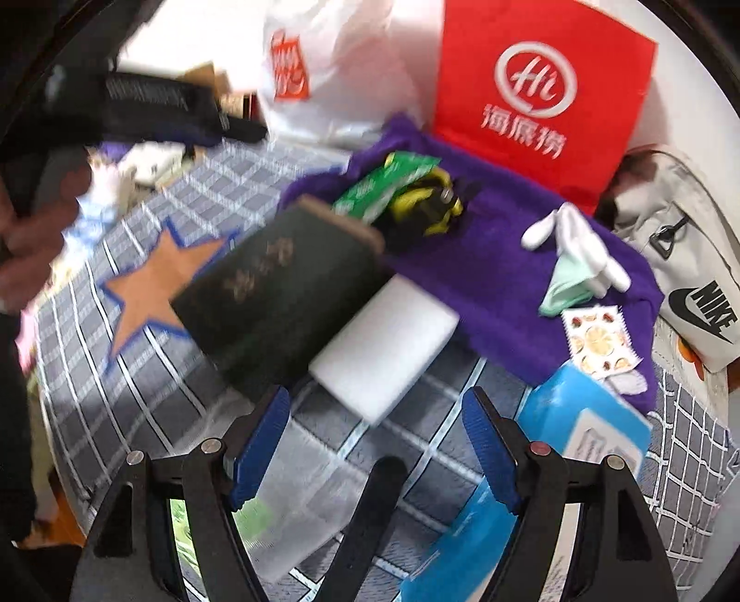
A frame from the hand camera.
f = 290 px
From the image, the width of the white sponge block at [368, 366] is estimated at 5.1 cm.
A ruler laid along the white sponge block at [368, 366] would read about 8.1 cm.
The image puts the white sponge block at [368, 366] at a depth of 15.3 cm.
